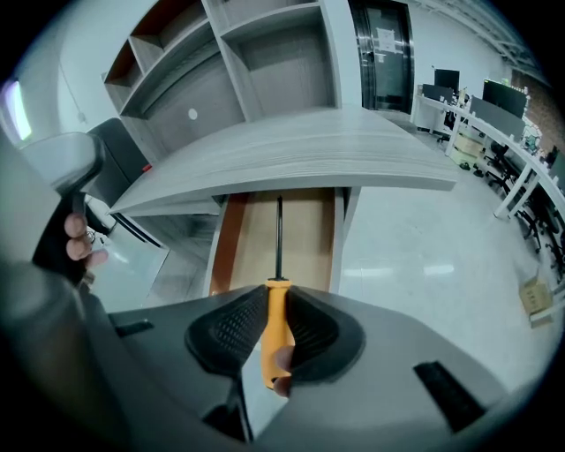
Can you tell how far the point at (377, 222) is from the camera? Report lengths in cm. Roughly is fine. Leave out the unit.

81

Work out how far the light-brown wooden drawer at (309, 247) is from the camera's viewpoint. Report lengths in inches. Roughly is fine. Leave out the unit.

9

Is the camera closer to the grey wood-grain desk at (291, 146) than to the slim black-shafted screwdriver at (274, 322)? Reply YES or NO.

NO.

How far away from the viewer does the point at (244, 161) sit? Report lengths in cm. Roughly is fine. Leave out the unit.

14

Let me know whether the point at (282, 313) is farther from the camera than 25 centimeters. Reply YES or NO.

NO.

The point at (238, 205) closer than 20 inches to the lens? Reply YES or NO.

YES.

